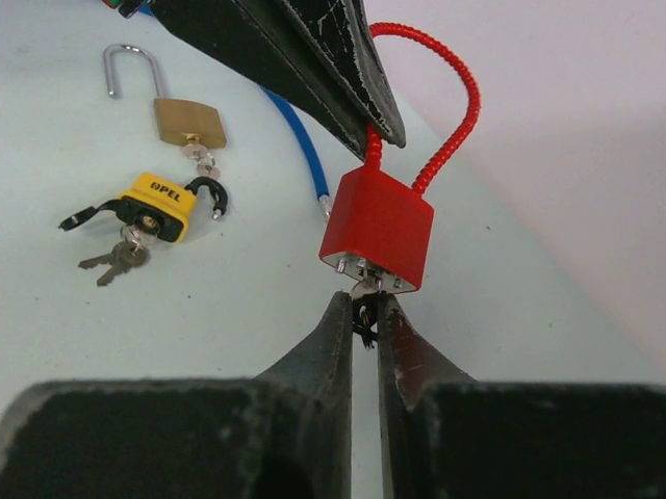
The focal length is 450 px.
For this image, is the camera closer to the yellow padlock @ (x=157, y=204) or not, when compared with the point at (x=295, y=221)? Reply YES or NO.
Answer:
YES.
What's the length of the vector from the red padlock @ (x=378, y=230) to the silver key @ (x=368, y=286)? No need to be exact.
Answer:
18 millimetres.
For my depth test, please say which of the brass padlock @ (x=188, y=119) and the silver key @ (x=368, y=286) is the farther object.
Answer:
The brass padlock.
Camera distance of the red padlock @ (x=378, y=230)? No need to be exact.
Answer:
137 millimetres.
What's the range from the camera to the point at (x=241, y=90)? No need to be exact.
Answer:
500 millimetres.
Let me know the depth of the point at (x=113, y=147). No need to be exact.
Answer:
374 millimetres.
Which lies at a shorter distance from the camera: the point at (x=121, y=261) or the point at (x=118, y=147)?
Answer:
The point at (x=121, y=261).
